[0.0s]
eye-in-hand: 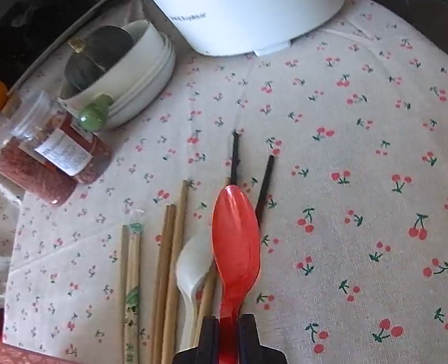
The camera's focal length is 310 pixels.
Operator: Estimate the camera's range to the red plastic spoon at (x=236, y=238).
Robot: 4.8 inches
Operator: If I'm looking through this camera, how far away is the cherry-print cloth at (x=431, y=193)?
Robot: 6.7 inches
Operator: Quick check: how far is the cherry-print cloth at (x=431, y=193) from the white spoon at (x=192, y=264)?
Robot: 6.6 inches
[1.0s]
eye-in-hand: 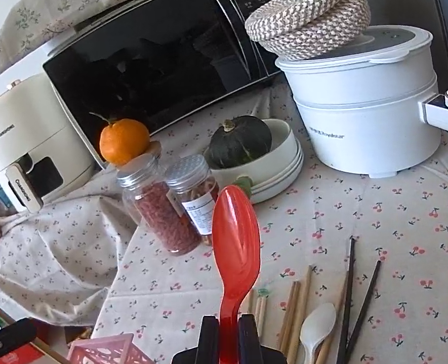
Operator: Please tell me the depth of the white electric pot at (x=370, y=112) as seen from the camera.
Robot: 13.6 inches
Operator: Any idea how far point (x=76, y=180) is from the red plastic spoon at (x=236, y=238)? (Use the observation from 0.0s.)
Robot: 11.6 inches
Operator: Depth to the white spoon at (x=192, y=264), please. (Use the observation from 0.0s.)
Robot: 8.1 inches
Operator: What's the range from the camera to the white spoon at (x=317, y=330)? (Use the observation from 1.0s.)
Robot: 9.7 inches
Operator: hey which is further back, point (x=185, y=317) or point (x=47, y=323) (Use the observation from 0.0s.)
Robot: point (x=47, y=323)
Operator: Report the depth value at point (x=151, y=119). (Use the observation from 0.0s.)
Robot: 14.1 inches
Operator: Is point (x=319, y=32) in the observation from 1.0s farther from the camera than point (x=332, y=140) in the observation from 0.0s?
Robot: yep
